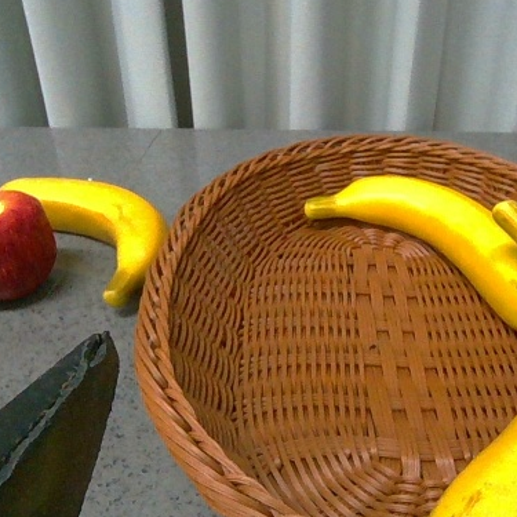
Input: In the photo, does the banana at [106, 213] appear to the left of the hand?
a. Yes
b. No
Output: a
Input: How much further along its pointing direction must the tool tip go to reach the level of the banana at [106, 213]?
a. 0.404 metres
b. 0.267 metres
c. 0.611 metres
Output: b
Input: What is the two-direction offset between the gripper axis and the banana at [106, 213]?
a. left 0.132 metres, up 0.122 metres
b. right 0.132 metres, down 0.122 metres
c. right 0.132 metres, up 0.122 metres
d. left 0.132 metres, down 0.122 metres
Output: d
